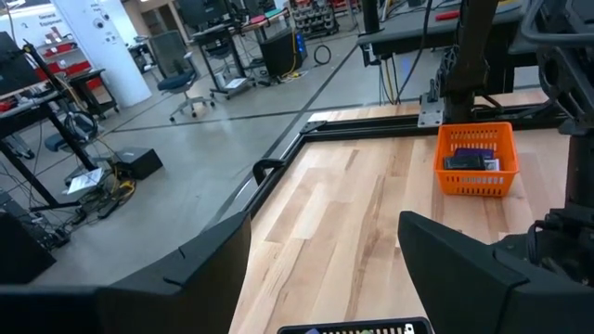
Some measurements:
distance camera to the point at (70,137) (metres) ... 3.01
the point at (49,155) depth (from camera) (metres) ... 4.04
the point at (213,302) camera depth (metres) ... 0.07
